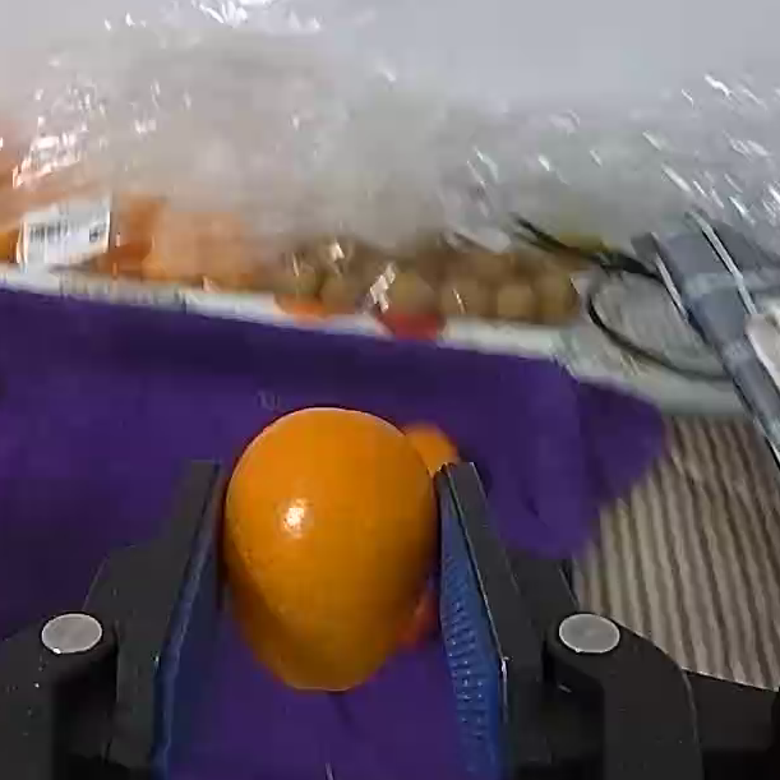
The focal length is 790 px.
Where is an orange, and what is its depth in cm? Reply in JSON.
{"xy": [331, 547], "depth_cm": 9.7}
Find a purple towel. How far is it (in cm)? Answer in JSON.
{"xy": [86, 425], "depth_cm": 33.3}
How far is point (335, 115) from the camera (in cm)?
40.5
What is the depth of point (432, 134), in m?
0.379
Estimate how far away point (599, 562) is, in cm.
28.5
